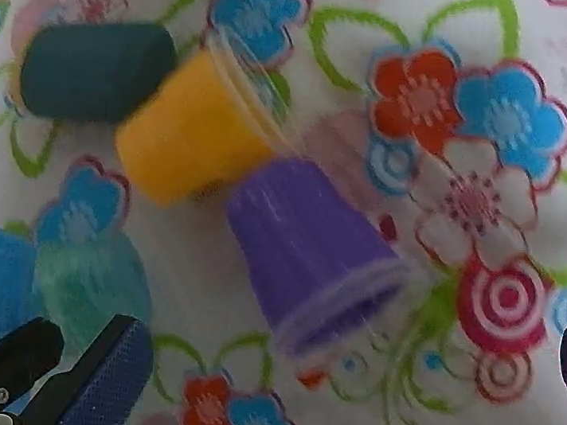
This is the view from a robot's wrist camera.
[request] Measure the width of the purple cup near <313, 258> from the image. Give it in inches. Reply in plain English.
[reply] Around 2 inches, I'd say.
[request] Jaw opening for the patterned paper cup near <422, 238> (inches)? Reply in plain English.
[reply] I don't see a patterned paper cup.
